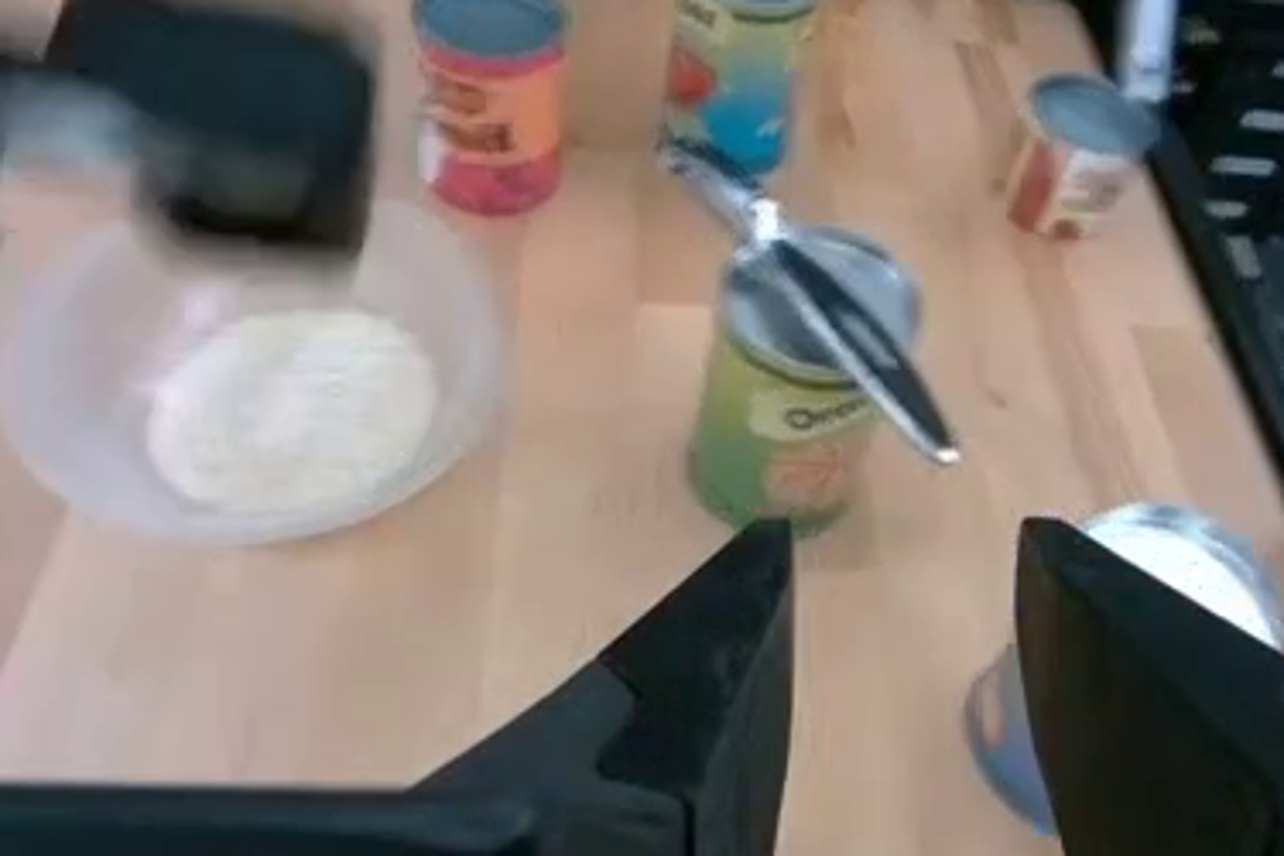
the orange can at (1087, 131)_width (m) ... 0.055
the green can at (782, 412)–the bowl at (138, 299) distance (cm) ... 23.7
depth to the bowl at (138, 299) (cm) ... 39.5
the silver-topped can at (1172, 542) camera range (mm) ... 331
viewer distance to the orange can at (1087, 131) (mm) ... 539
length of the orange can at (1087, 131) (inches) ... 3.2
